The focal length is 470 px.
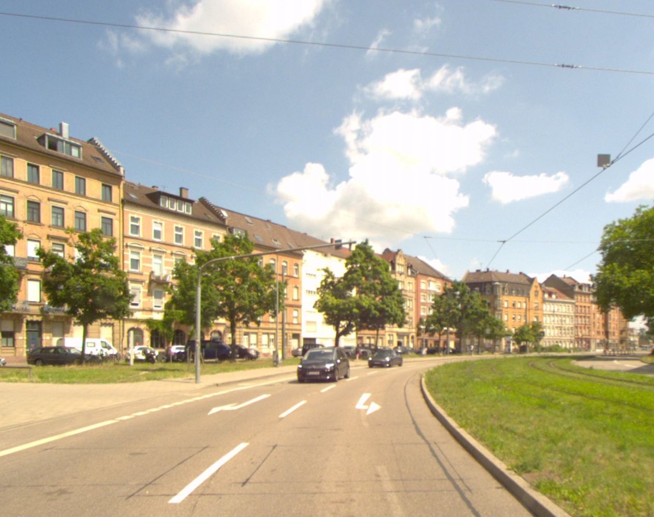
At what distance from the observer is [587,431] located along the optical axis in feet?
25.2

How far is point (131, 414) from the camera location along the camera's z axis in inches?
476

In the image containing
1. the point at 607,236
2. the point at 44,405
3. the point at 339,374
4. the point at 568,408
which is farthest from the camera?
the point at 607,236

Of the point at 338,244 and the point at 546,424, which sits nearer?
the point at 546,424

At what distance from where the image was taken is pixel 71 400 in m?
14.3

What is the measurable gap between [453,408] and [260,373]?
63.1 ft

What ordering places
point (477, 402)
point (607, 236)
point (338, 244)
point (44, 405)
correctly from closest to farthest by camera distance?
1. point (477, 402)
2. point (44, 405)
3. point (338, 244)
4. point (607, 236)

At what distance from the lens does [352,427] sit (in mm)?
9251

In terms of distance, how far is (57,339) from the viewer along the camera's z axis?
42830mm

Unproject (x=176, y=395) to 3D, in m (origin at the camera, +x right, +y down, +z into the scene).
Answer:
(-5.51, 5.03, 16.89)

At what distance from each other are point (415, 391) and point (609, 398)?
19.9 feet

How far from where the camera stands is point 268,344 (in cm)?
6304

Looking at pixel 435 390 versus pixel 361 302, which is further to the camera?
pixel 361 302

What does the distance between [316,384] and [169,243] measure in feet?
122

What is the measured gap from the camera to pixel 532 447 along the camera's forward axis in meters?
6.50

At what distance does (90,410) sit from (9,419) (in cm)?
214

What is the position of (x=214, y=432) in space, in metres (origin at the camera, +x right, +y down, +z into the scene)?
(-2.30, 3.51, 9.15)

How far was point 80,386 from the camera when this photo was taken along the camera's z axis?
59.9 ft

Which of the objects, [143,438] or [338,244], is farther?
[338,244]

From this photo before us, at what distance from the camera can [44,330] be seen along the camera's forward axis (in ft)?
138

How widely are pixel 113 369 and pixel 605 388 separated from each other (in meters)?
26.6

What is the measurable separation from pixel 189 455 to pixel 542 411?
749cm

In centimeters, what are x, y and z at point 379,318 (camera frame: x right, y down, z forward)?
(578, 672, 5121)
